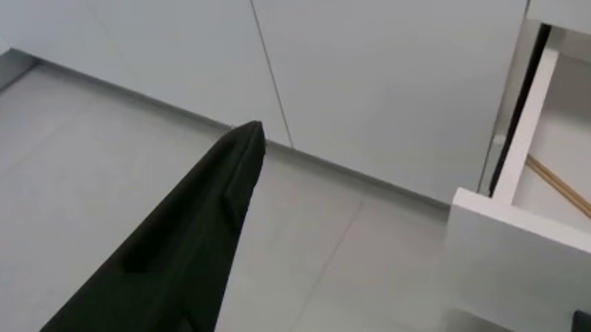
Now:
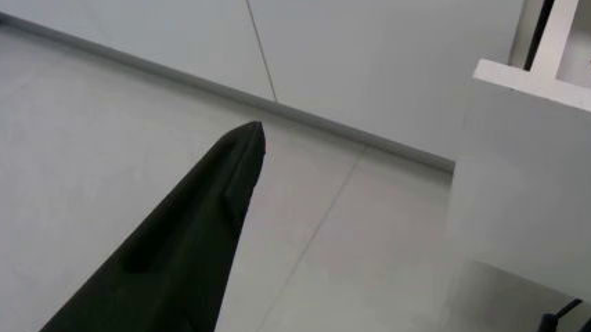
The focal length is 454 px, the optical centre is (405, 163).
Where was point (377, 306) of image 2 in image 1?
[380, 330]
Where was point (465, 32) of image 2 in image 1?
[457, 107]
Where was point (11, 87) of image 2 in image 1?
[52, 125]
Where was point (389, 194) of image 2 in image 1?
[391, 229]
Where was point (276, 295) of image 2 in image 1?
[292, 320]
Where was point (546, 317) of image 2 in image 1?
out of view
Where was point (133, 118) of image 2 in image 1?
[162, 155]
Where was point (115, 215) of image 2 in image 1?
hidden
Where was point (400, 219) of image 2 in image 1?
[401, 252]
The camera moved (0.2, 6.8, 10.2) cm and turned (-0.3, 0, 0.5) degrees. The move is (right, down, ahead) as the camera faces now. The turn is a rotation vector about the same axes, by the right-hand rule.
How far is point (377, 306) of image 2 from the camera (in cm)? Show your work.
Same point in image 1: (380, 330)
Lens distortion: small
Corrected for the turn = (380, 330) rotated by (0.3, 0, -0.5) degrees = (381, 328)
Disparity in y = 328 - 306 = 22 px
Pixels from centre = 328 - 163 = 165 px
Depth = (focal length · move down - pixels from centre · move ahead) / disparity = (454 · 6.8 - 165 · 10.2) / 22 = (3087.2 - 1683) / 22 = 1404.2 / 22 = 63.8 cm
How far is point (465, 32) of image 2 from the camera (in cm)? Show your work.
Same point in image 1: (457, 107)
Lens distortion: small
Corrected for the turn = (457, 107) rotated by (0.3, 0, -0.5) degrees = (457, 104)
Disparity in y = 104 - 32 = 72 px
Pixels from centre = 104 - 163 = -59 px
Depth = (focal length · move down - pixels from centre · move ahead) / disparity = (454 · 6.8 - (-59) · 10.2) / 72 = (3087.2 - (-601.8)) / 72 = 3689 / 72 = 51.2 cm
